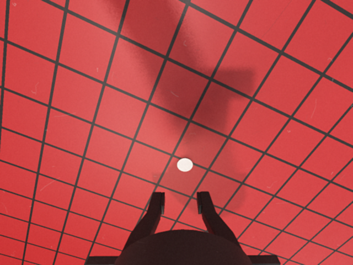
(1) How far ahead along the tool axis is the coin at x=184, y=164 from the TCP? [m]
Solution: 0.063 meters
